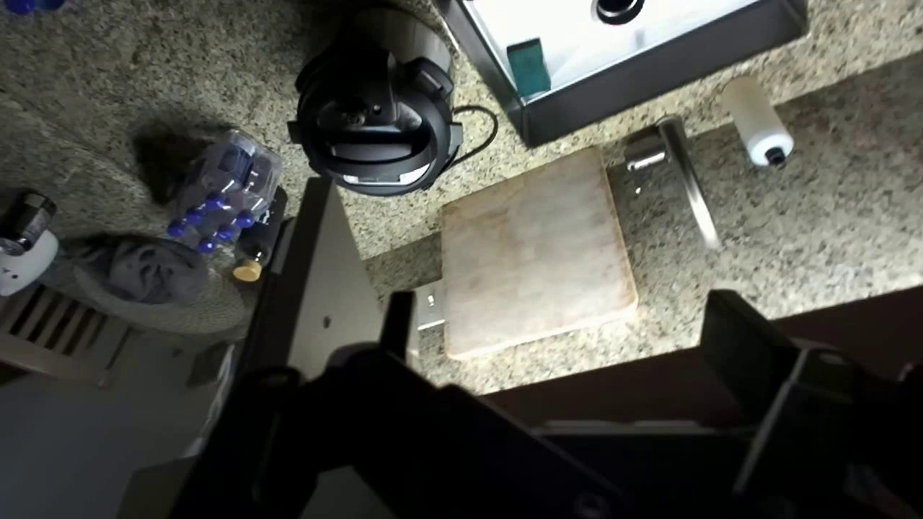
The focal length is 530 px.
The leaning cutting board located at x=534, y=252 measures 14.7 in across.
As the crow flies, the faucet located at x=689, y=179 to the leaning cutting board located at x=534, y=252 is 13.7 in.
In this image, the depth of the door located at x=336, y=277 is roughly 14.1 in.
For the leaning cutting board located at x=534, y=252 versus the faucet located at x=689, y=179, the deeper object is the leaning cutting board.
